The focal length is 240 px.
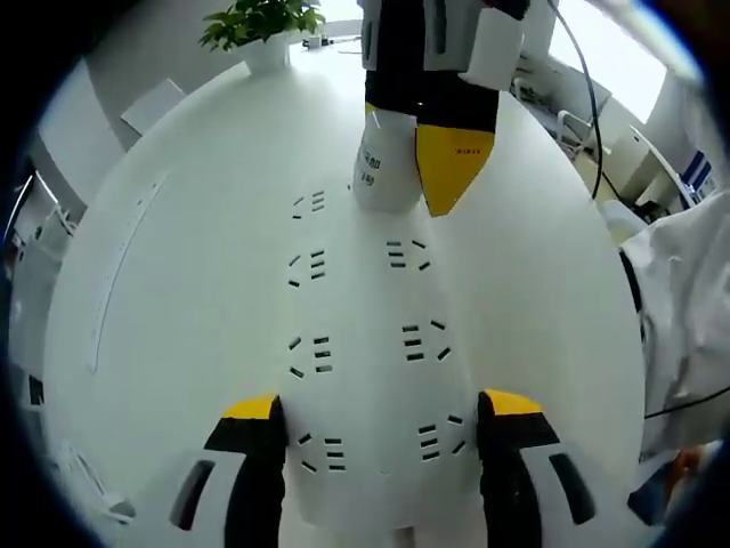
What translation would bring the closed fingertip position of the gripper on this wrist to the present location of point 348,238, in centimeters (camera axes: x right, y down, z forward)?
(-1.3, -7.7, 1.4)

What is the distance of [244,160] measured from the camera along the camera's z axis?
219 mm

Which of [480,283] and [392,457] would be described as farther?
[480,283]

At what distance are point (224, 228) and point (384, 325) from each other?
16.5 centimetres

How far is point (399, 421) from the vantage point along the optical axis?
0.279 feet

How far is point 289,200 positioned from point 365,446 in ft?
0.604

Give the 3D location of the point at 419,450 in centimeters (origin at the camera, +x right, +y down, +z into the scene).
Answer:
(1.8, 6.6, 7.8)

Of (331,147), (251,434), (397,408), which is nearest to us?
(251,434)

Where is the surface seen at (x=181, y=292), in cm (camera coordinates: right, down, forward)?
(-15.9, 0.7, 15.1)

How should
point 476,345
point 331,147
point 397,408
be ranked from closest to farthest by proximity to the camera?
1. point 397,408
2. point 476,345
3. point 331,147

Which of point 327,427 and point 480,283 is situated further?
point 480,283

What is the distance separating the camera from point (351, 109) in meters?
0.259

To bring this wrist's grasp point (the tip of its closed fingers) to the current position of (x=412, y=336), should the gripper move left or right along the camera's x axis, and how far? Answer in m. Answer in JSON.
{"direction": "right", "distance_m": 0.019}

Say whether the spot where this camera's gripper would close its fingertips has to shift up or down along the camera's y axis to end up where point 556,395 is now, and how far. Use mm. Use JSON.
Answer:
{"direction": "down", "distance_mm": 24}

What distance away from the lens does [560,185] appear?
19.8cm

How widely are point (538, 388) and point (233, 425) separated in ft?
0.549

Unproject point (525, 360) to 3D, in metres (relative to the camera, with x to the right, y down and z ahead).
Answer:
(0.095, 0.048, 0.126)

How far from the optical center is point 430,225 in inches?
6.68

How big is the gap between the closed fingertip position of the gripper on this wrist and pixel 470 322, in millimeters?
68

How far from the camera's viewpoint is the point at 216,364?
0.129m

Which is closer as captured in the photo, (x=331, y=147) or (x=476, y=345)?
(x=476, y=345)

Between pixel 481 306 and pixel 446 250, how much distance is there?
4.5 cm

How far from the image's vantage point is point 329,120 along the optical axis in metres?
0.246

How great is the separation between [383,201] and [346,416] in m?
0.117

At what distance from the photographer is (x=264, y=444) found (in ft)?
0.206

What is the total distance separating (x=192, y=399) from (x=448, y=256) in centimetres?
20.7

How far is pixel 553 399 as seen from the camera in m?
0.113
